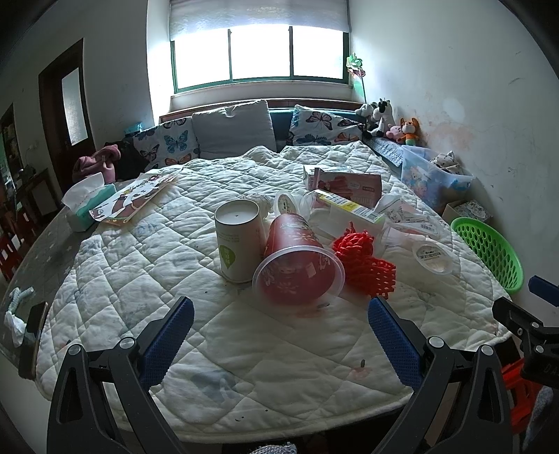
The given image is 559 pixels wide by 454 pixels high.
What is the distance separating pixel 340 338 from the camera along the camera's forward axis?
20.4cm

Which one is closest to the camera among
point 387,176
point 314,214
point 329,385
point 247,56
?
point 329,385

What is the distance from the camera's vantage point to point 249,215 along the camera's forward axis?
0.236m

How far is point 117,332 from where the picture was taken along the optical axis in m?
0.198

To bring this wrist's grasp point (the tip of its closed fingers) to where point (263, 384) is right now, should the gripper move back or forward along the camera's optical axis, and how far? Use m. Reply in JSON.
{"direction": "forward", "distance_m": 0.039}

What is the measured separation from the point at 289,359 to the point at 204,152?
1.686 metres

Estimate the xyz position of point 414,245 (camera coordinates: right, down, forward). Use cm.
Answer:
(19.4, 1.1, 26.4)

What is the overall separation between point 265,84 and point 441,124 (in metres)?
1.781

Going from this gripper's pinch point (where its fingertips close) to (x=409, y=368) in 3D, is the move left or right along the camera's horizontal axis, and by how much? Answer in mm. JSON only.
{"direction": "right", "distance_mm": 50}

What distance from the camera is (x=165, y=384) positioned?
0.158 metres

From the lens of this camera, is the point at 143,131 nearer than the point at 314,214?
No

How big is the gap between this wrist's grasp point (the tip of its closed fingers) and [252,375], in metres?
0.112

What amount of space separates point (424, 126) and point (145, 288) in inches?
68.50

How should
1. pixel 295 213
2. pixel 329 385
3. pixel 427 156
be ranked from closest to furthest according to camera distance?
pixel 329 385
pixel 295 213
pixel 427 156

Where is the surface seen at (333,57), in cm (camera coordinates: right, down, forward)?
(65.9, -216.3, 184.5)

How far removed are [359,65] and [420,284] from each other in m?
2.011

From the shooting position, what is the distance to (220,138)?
1.480 metres

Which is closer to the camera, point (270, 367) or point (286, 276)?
point (270, 367)

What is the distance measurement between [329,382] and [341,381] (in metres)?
0.012

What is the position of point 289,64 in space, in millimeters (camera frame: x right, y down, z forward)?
(118, -2006, 1891)

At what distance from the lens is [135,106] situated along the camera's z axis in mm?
1355

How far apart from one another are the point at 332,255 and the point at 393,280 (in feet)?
0.272

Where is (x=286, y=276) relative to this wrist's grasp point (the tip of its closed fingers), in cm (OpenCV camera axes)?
(0.9, 1.4, 13.5)

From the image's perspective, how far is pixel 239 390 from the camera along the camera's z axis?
16.3 cm

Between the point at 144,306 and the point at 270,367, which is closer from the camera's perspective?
the point at 270,367

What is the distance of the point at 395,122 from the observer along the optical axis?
141.7 cm

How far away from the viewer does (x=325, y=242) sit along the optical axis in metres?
0.325
